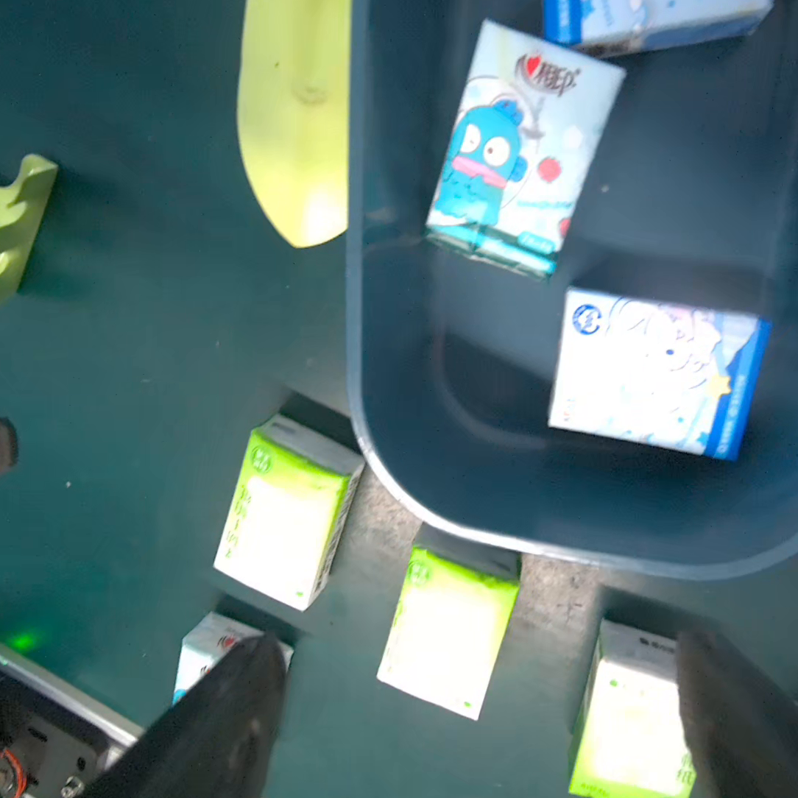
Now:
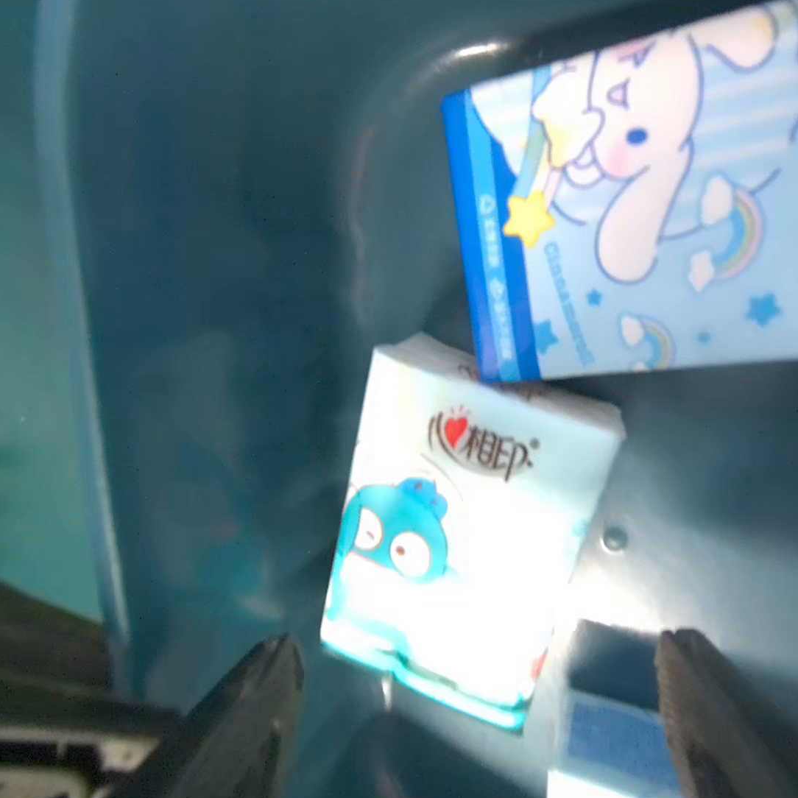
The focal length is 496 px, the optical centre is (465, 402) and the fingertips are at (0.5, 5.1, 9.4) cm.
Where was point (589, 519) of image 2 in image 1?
[603, 125]
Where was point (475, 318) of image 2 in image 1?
[546, 2]
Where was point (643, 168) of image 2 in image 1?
out of view
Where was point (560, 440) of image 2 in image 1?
[592, 70]
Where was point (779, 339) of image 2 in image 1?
[707, 3]
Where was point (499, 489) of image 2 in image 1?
[555, 102]
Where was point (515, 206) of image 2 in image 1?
out of view
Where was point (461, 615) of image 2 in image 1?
[523, 190]
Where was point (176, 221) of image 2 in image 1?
out of view
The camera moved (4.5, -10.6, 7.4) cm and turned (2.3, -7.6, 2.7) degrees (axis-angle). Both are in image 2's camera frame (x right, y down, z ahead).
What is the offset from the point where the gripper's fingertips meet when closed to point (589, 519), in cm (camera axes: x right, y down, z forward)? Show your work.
Match in image 1: (603, 125)
Lens distortion: small, but non-square pixels can throw off triangulation
Estimated depth ≈ 9.3 cm
Right of the camera = (x − centre x) × depth / focal length = (589 − 465) × 9.3 / 496 = 2.3 cm
Down from the camera = (y − centre y) × depth / focal length = (519 − 402) × 9.3 / 496 = 2.2 cm
Offset = (right, down, depth) − fingertips = (2.3, 2.2, 9.3) − (0.5, 5.1, 9.4) = (1.8, -2.9, -0.1) cm
Would the fingertips close on that exact spot? no
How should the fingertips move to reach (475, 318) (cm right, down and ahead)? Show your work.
Match in image 1: (546, 2)
Lens distortion: small, but non-square pixels can throw off triangulation
Estimated depth ≈ 9.3 cm
Right of the camera = (x − centre x) × depth / focal length = (475 − 465) × 9.3 / 496 = 0.2 cm
Down from the camera = (y − centre y) × depth / focal length = (318 − 402) × 9.3 / 496 = -1.6 cm
Offset = (right, down, depth) − fingertips = (0.2, -1.6, 9.3) − (0.5, 5.1, 9.4) = (-0.3, -6.7, -0.1) cm
Would the fingertips close on that exact spot? no
